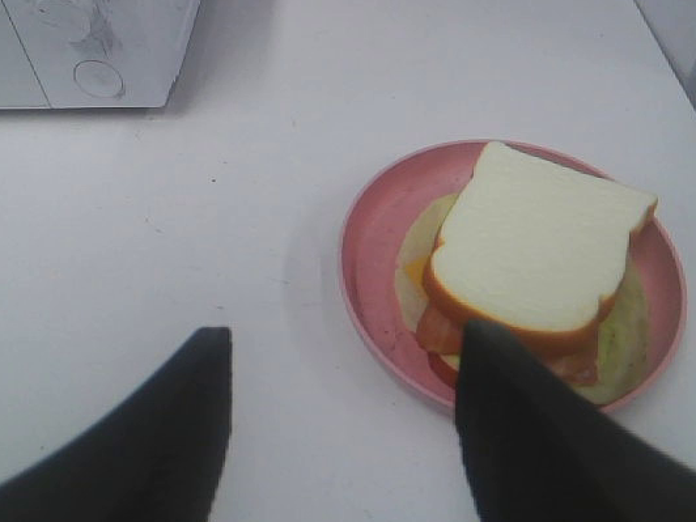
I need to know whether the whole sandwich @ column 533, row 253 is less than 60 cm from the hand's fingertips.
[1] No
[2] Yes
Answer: 2
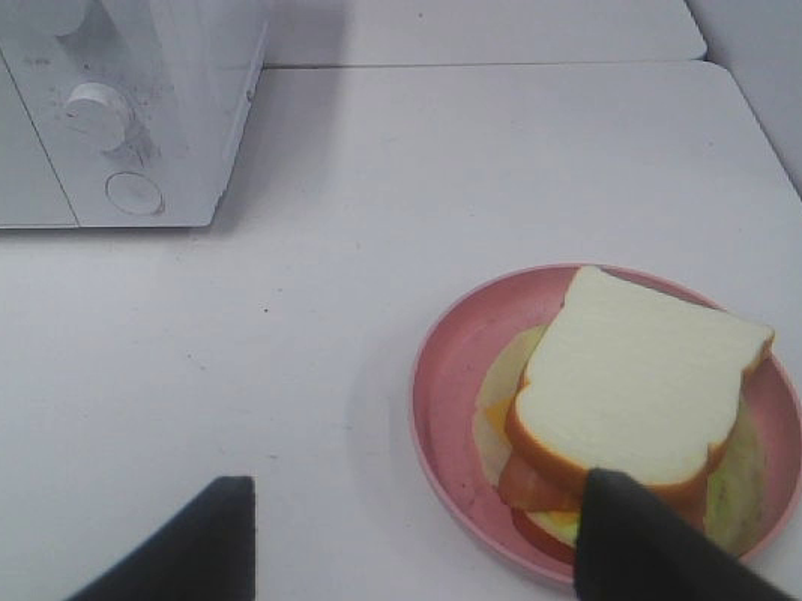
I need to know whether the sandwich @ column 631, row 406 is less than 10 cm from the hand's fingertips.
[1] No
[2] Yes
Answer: 1
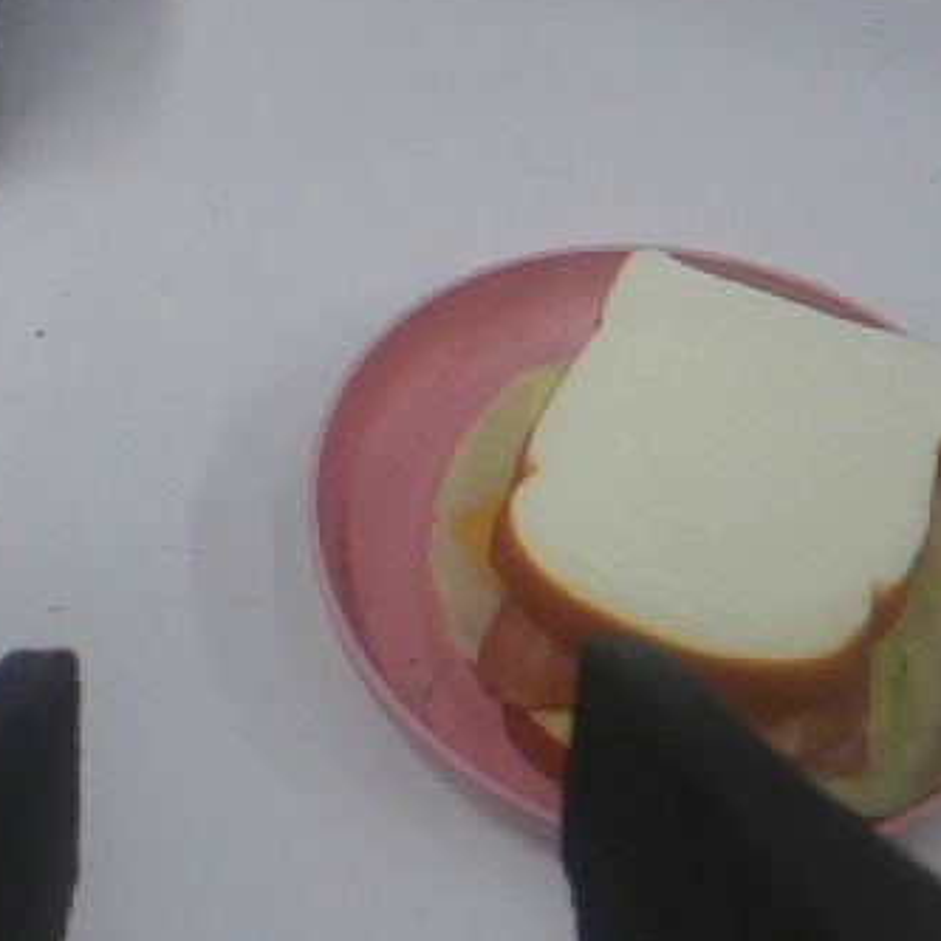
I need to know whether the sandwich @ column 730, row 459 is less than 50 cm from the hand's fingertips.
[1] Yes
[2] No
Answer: 1
